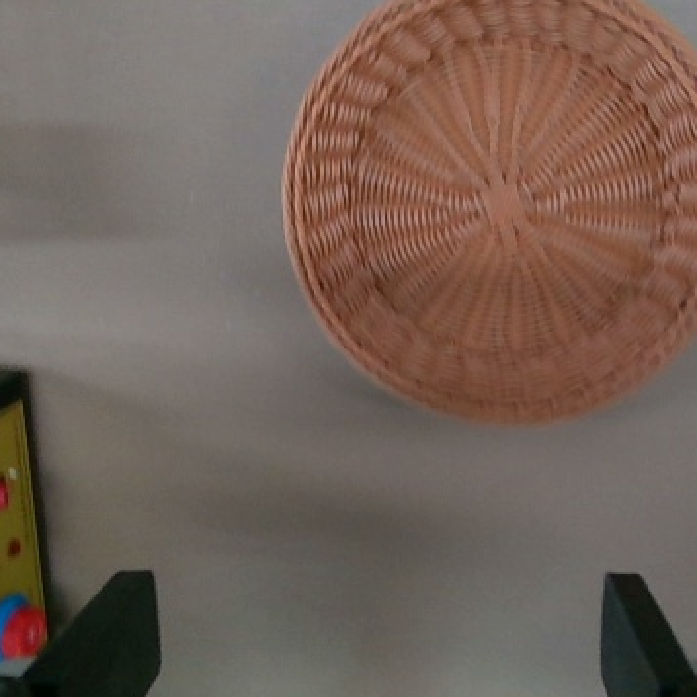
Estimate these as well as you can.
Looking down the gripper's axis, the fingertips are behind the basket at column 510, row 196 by 0.38 meters.
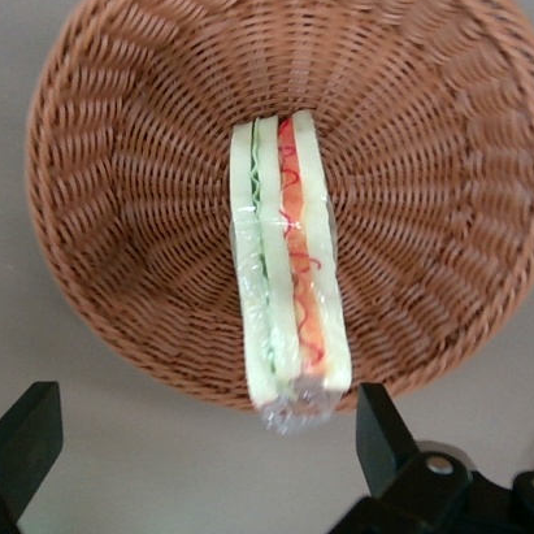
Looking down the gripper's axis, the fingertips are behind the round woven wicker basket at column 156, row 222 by 0.18 meters.
